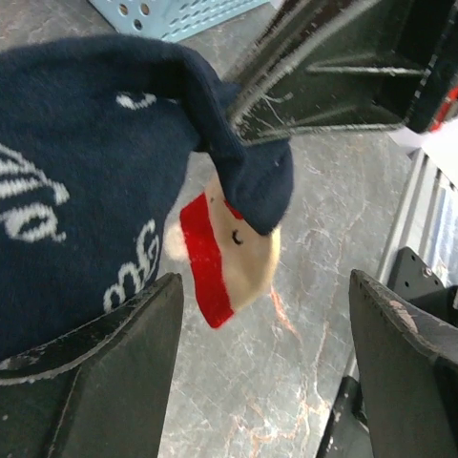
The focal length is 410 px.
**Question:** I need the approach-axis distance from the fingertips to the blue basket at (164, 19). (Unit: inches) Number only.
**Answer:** 9.1

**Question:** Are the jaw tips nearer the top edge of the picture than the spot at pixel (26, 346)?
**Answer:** yes

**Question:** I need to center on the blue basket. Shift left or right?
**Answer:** left

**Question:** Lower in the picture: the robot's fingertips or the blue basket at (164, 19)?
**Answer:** the robot's fingertips

